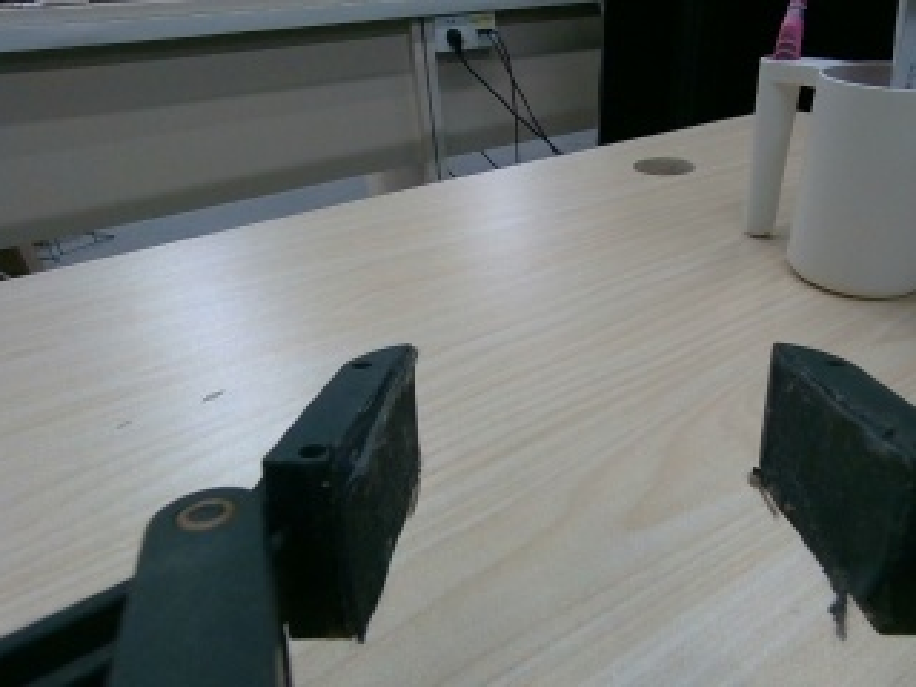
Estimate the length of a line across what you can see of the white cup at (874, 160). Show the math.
Physical span ≈ 11.6 cm
Edge pixels: (863, 296), (882, 65)
Span in pixels = √((882 − 863)² + (296 − 65)²) = 232 px
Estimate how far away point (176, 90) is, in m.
1.252
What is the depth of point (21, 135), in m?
1.151
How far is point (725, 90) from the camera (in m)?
1.303
